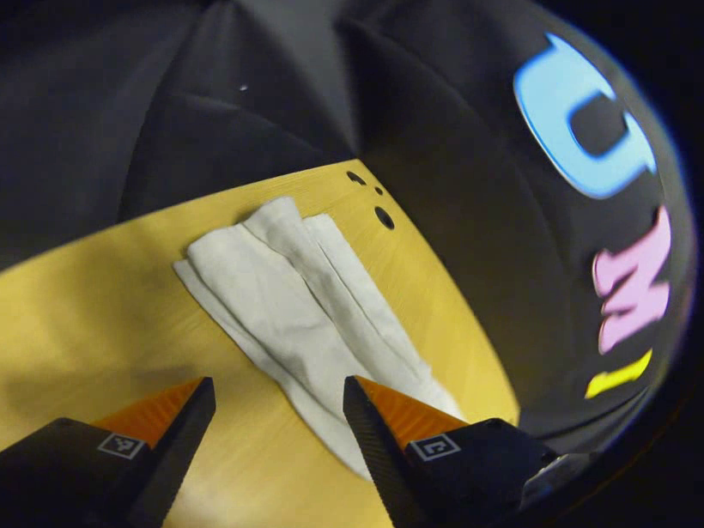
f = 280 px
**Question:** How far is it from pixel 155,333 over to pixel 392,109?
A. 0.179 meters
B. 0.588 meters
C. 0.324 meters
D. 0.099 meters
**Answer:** B

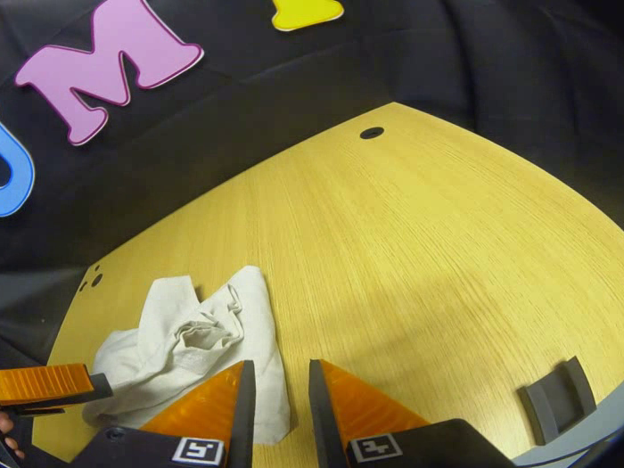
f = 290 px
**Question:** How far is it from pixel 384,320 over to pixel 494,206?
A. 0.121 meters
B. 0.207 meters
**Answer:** B

